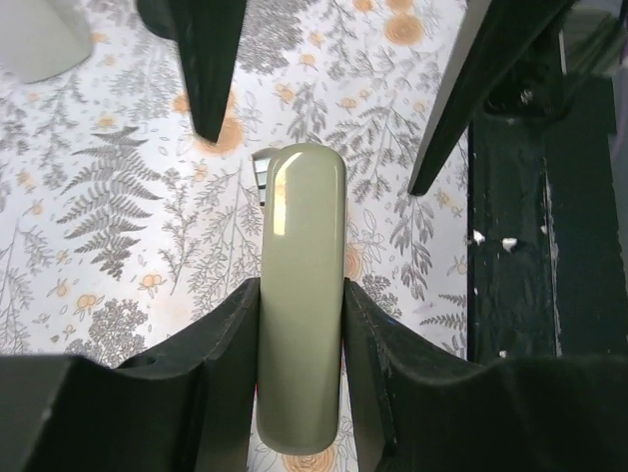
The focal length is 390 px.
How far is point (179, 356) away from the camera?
0.075 metres

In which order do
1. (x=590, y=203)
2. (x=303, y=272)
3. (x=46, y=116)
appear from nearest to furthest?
(x=303, y=272) < (x=590, y=203) < (x=46, y=116)

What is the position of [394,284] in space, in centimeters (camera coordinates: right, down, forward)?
(6.7, 4.0, 32.5)

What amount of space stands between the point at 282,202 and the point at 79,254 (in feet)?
0.984

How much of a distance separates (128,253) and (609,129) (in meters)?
0.450

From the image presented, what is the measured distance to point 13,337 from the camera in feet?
1.073

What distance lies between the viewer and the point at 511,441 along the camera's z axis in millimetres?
35

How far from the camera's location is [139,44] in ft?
1.389

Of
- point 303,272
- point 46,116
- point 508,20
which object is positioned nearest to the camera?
point 508,20

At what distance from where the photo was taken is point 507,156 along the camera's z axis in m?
0.358

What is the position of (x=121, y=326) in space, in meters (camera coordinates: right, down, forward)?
(-0.163, 0.077, 0.325)

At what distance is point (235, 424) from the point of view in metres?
0.092

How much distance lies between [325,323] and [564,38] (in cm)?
43.3

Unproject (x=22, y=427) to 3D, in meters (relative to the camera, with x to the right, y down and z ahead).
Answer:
(-0.023, 0.015, 0.029)

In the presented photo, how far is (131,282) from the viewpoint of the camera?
337 mm

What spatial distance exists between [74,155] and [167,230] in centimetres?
13.3

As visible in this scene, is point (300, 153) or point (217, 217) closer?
point (300, 153)

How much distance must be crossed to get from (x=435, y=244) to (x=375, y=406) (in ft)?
0.893

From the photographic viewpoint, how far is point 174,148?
0.378m

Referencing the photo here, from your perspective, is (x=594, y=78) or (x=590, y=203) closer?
(x=590, y=203)

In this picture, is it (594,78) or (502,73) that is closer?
(502,73)

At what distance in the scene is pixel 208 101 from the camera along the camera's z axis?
134 millimetres

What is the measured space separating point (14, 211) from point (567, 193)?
0.509 meters
